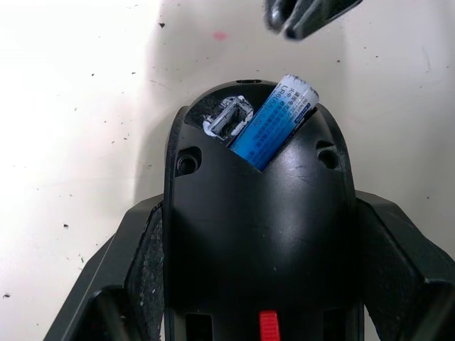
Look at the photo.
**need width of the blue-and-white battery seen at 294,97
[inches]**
0.5 in

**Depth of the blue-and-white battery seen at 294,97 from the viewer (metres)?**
0.088 m

